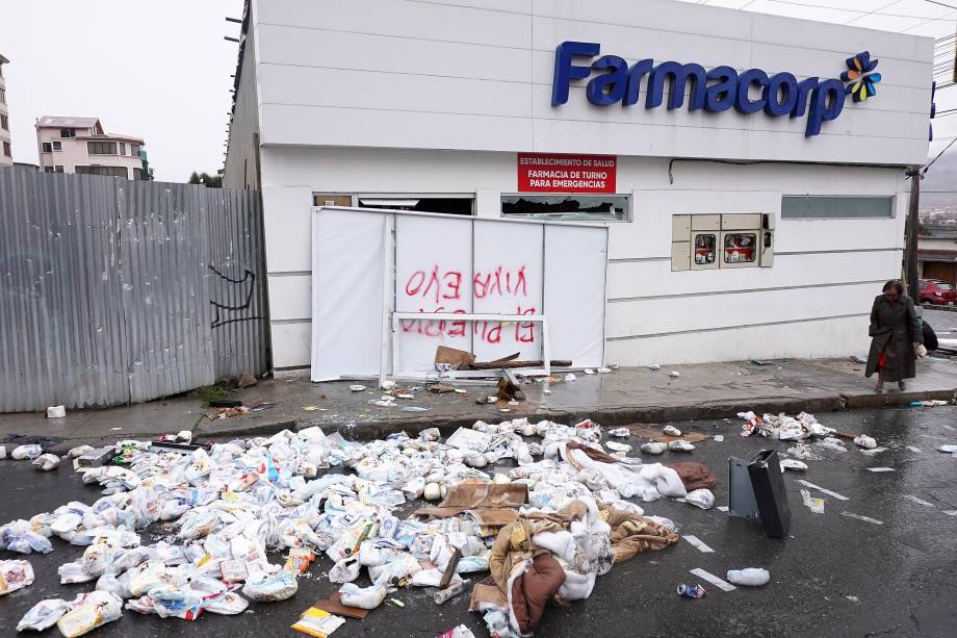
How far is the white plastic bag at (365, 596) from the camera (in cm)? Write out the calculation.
Endpoints: (338, 591), (387, 592)
Actual span ≈ 27.4 cm
Apparent span = √((387 - 338)² + (592 - 591)²) = 49 px
Focal length ≈ 640 px
Depth = focal length · actual span / apparent span = 640 · 27.4 / 49 = 357.9 cm
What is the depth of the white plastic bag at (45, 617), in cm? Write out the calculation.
Endpoints: (19, 632), (63, 599)
Actual span ≈ 28.2 cm
Apparent span = √((63 - 19)² + (632 - 599)²) = 55 px
Depth = focal length · actual span / apparent span = 640 · 28.2 / 55 = 328.1 cm
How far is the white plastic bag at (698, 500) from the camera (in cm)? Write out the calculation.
Endpoints: (684, 499), (715, 499)
Actual span ≈ 23.9 cm
Apparent span = 715 - 684 = 31 px
Depth = focal length · actual span / apparent span = 640 · 23.9 / 31 = 493.4 cm
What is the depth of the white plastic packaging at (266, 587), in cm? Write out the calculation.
Endpoints: (241, 592), (297, 580)
Actual span ≈ 32.3 cm
Apparent span = √((297 - 241)² + (592 - 580)²) = 57 px
Depth = focal length · actual span / apparent span = 640 · 32.3 / 57 = 362.7 cm
